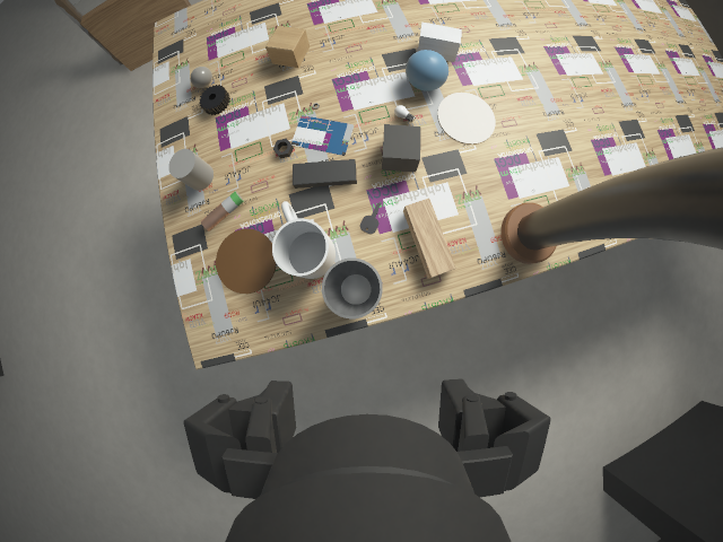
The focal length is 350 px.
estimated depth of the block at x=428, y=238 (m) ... 0.459
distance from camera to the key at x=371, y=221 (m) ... 0.491
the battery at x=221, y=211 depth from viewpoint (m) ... 0.483
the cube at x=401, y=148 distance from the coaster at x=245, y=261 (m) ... 0.271
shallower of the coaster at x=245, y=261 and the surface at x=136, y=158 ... coaster at x=245, y=261
